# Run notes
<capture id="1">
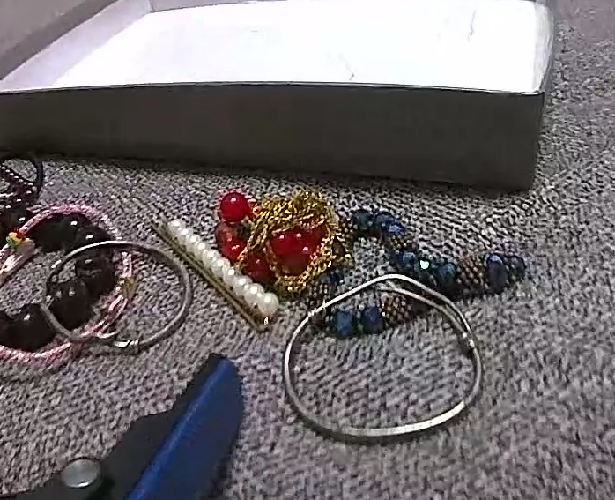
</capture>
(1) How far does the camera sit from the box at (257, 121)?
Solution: 0.179 m
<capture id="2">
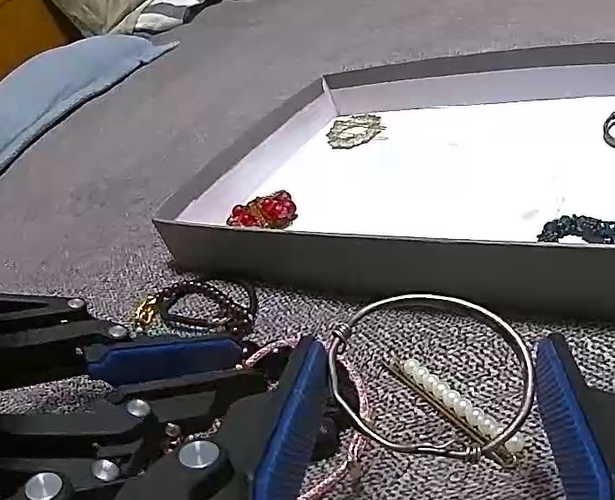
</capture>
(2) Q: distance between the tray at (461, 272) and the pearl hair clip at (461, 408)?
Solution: 0.051 m
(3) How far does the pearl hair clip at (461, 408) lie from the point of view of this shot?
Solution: 0.158 m
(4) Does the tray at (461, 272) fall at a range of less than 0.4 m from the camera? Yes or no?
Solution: yes
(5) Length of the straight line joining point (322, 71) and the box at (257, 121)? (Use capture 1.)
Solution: 0.085 m
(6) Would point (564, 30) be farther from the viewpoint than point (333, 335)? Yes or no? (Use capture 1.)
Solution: yes
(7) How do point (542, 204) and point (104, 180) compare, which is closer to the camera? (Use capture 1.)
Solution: point (542, 204)
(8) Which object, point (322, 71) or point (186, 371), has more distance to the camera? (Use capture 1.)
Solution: point (322, 71)
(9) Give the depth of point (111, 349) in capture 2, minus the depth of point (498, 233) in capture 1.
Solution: 0.037 m
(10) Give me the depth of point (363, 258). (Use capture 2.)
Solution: 0.209 m
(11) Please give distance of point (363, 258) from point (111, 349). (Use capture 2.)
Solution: 0.103 m
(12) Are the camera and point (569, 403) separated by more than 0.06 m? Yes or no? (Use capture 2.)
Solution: yes
